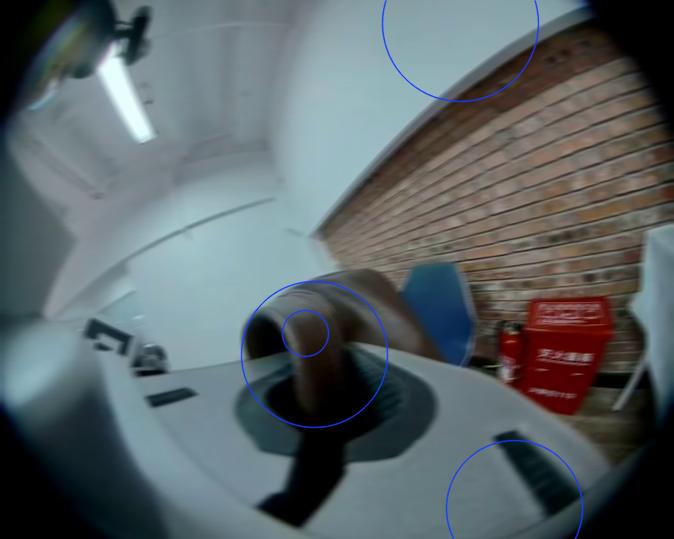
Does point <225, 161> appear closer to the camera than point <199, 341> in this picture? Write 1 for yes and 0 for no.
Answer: 0
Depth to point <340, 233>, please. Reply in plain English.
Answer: Looks like 1.61 m.
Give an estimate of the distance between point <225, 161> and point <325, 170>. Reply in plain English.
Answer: Close to 1.75 m.
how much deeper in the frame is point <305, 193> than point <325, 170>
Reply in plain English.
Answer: 0.45 m.
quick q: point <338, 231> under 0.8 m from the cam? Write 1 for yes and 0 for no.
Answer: 0
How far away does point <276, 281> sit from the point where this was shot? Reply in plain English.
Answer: The camera is 1.85 m from point <276, 281>.
